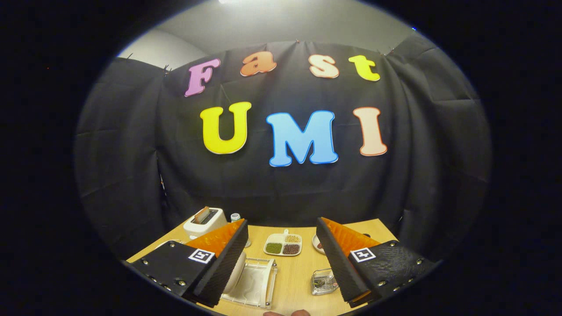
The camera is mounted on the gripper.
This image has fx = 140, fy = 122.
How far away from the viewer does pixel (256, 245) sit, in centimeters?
48.7 cm

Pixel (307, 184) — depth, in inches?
25.8 in

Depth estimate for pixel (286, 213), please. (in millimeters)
684 mm

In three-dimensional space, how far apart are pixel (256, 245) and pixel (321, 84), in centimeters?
87.6 cm

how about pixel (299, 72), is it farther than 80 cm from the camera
no

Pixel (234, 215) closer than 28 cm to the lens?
no

